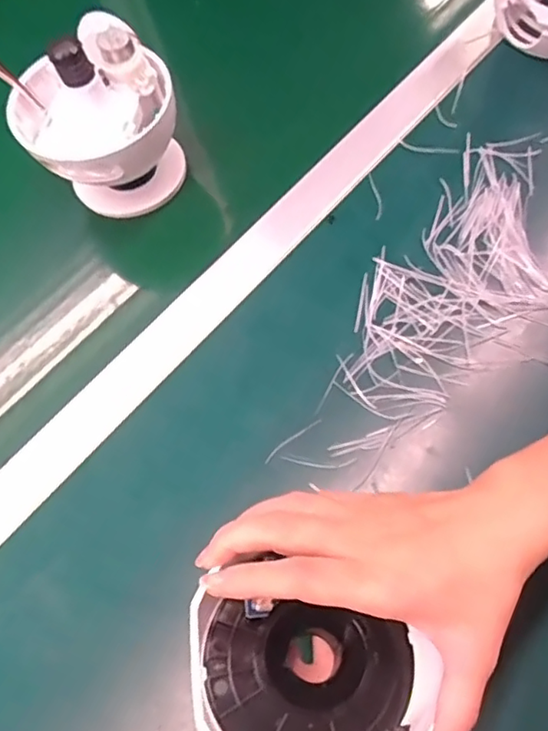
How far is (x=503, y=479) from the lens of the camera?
0.258 metres

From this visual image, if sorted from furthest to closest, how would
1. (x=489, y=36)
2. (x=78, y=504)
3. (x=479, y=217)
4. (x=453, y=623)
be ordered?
(x=489, y=36) > (x=479, y=217) > (x=78, y=504) > (x=453, y=623)

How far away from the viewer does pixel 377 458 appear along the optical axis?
0.383 metres

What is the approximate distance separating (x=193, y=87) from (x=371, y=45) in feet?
1.135

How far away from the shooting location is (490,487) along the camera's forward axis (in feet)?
0.836

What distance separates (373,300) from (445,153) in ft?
0.522

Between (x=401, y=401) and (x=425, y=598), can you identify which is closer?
(x=425, y=598)

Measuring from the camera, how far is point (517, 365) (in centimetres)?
39.7

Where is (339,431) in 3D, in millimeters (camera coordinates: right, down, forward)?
(47, 47, 396)

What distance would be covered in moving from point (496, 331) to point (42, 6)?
735 millimetres

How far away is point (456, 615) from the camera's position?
0.737 feet

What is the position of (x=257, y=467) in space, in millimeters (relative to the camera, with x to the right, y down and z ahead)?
(-9, 71, 401)

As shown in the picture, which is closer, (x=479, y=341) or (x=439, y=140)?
(x=479, y=341)

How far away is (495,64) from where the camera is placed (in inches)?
21.36

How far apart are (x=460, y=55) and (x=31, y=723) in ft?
2.041

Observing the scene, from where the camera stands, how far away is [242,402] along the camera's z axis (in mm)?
424

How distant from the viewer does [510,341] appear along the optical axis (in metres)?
0.406

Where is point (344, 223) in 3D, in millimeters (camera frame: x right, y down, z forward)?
(59, -109, 471)

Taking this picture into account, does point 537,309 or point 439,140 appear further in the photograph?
point 439,140

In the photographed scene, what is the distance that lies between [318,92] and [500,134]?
546 millimetres

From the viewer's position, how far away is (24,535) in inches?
15.73

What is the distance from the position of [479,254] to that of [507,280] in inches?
1.22

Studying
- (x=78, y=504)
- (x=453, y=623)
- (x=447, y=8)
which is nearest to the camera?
(x=453, y=623)
